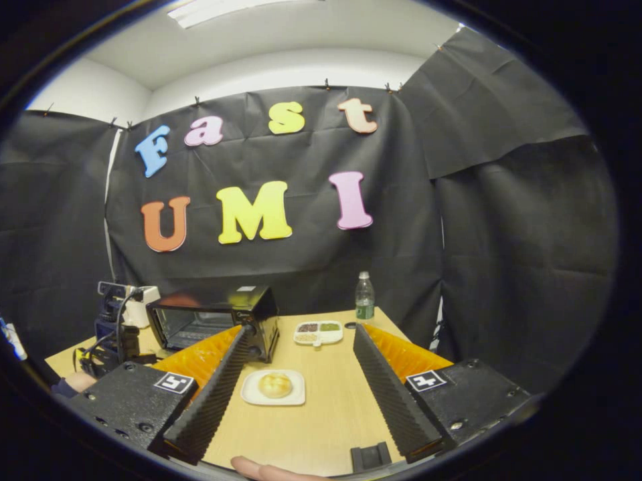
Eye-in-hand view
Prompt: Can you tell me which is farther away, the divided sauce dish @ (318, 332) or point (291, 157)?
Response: point (291, 157)

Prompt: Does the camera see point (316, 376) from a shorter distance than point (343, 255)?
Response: Yes.

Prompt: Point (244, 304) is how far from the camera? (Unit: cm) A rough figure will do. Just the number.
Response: 48

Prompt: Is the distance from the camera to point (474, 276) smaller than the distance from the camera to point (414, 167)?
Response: Yes.

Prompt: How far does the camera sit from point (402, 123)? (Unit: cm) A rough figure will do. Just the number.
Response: 97

